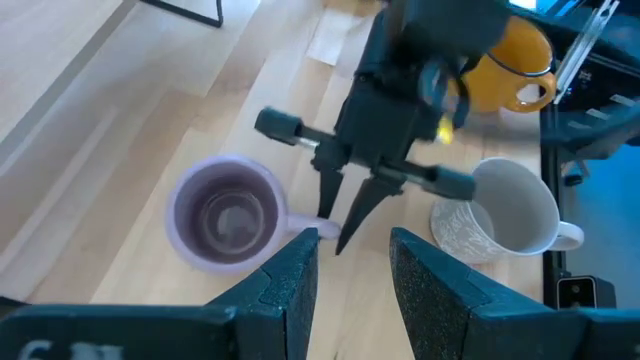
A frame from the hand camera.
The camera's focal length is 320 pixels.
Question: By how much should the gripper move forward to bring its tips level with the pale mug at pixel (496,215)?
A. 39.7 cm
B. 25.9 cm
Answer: B

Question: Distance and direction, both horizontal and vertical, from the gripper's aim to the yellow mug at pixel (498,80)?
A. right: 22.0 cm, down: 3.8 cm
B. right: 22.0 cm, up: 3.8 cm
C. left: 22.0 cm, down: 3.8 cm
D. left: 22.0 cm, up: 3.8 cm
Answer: B

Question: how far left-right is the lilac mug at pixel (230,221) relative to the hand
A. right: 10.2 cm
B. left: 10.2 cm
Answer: B

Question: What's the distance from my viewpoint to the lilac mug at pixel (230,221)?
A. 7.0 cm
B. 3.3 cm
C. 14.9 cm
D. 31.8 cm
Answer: D

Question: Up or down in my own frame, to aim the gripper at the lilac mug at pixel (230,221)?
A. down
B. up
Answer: A

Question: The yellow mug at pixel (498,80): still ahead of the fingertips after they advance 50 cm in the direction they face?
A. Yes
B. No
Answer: B

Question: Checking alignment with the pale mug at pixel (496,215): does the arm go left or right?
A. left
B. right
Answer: B

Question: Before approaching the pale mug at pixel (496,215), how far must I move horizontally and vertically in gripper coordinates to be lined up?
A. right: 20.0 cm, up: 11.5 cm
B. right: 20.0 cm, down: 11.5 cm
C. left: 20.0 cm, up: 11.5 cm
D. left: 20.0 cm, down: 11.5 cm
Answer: B

